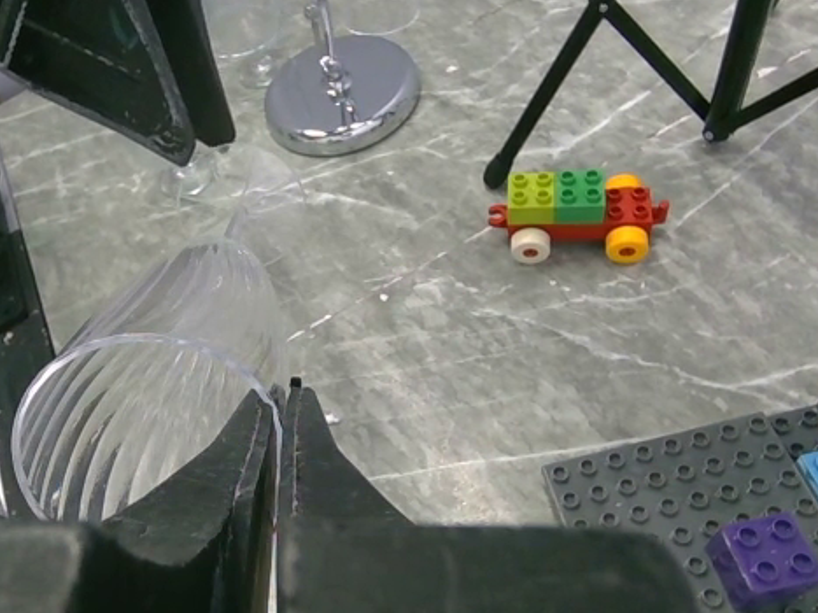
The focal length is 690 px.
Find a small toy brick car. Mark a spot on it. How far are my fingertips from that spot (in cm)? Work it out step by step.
Where the fingertips would meet: at (282, 404), depth ~ 14.9 cm
Small toy brick car: at (561, 207), depth ~ 46.7 cm
Forward = object depth - fingertip depth = 46.7 - 14.9 = 31.8 cm
Right of the fingertips ~ 17.8 cm
Down from the fingertips ~ -9.4 cm
Total distance = sqrt(forward**2 + right**2 + down**2) = sqrt(31.8**2 + 17.8**2 + (-9.4)**2) = 37.6 cm
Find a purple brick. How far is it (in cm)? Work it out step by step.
Pixel: (768, 566)
Edges: (722, 580), (805, 539)
Size in the image = sqrt((805 - 722)**2 + (580 - 539)**2) = 93 px
Physical size ~ 4.3 cm
Depth = focal length * physical size / size in the image = 690 * 4.3 / 93 = 31.9 cm
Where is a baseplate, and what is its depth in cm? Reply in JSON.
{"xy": [673, 487], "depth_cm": 38.0}
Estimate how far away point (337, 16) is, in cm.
72.3
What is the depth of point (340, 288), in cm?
53.5
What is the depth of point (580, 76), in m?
0.592
